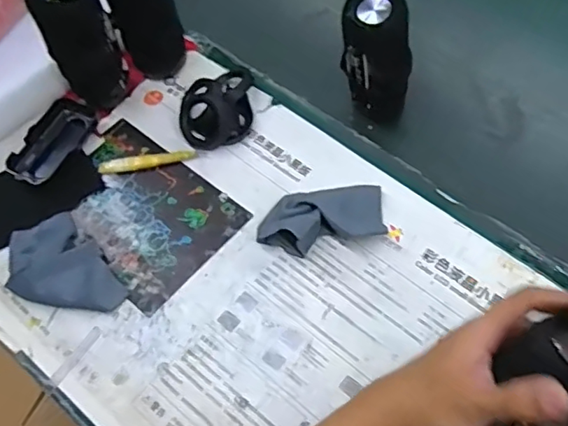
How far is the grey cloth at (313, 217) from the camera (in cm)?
54.0
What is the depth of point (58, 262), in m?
0.510
